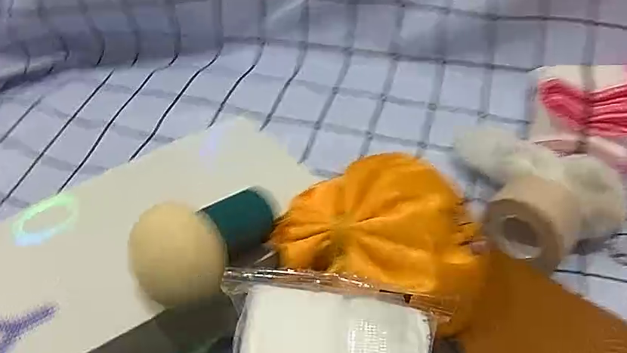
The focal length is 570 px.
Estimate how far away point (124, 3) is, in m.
0.38
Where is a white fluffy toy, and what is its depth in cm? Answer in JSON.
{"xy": [585, 174], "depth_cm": 27.0}
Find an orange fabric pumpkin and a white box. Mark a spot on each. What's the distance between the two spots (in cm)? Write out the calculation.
Orange fabric pumpkin: pixel (381, 228), depth ~ 21.0 cm
White box: pixel (109, 258), depth ~ 21.5 cm
Offset in the image plane ~ 10.9 cm
Depth offset = 21.5 - 21.0 = 0.5 cm
Total distance = sqrt(offset in the image plane**2 + depth offset**2) = sqrt(10.9**2 + 0.5**2) = 10.9 cm
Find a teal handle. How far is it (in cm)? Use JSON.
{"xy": [176, 251], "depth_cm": 18.0}
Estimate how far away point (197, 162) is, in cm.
26.1
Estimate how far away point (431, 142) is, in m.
0.35
